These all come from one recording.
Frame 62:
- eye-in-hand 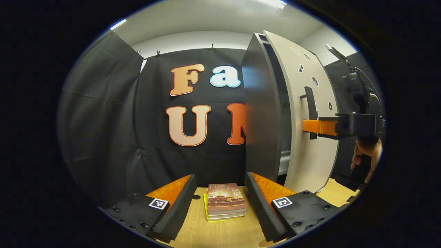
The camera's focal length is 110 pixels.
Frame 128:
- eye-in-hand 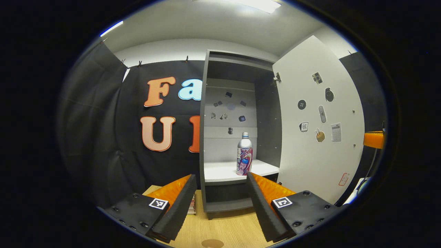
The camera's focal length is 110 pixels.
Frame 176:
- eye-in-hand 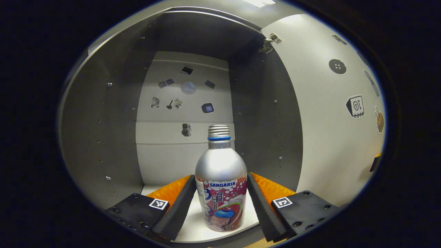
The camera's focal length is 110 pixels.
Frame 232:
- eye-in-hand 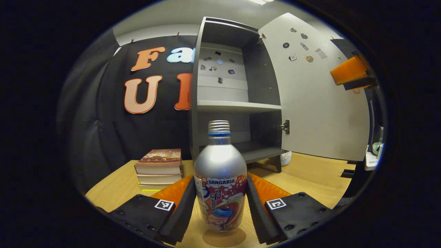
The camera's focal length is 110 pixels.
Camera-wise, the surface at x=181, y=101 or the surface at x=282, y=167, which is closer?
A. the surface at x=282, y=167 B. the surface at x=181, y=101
A. the surface at x=282, y=167
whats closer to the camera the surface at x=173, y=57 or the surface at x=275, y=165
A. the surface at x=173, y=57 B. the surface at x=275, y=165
B. the surface at x=275, y=165
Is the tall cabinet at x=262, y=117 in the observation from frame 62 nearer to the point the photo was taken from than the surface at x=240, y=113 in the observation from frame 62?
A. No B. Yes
B. Yes
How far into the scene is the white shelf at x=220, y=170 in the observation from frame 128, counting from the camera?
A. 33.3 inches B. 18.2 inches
B. 18.2 inches
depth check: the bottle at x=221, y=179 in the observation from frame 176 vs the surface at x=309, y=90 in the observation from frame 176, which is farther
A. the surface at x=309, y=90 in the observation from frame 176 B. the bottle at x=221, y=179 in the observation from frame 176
A. the surface at x=309, y=90 in the observation from frame 176
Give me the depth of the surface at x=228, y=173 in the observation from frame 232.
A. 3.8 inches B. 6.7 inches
A. 3.8 inches
